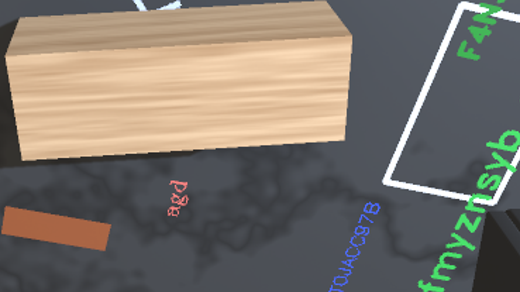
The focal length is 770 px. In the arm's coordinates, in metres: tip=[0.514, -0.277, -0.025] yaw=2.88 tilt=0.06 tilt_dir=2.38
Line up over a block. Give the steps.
Block: pixel (179, 79)
Going straight down, the gripper lands at: (169, 91)
Error right in the picture ≈ 0.002 m
Error up in the picture ≈ 0.003 m
Picture right, in the arm's axes = (cos(yaw), sin(yaw)) = (cos(2.88), sin(2.88)) = (-0.966, 0.259)
Picture up, in the arm's axes = (-sin(yaw), cos(yaw)) = (-0.259, -0.966)
Move = error right × picture right + error up × picture up = 0.002 × (-0.966, 0.259) + 0.003 × (-0.259, -0.966) = (-0.003, -0.002) m
Target = tip + move = (0.514, -0.277) + (-0.003, -0.002) = (0.511, -0.279) m
Distance to move = √((-0.003)² + (-0.002)²) = 0.004 m
Lined up already (within 0.02 m)? 0.004 < 0.02, so yes
